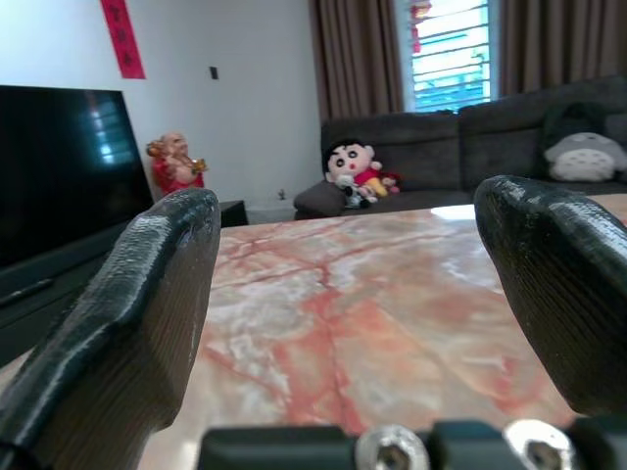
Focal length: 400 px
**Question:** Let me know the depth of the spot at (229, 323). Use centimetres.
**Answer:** 46.7 cm

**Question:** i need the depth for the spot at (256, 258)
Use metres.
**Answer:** 0.686 m

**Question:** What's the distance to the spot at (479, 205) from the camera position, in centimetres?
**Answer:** 9.8 cm

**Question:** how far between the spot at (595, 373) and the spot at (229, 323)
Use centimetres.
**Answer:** 43.6 cm

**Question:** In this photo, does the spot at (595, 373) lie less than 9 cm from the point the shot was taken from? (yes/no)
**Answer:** yes

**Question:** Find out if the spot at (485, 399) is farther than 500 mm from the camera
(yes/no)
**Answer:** no

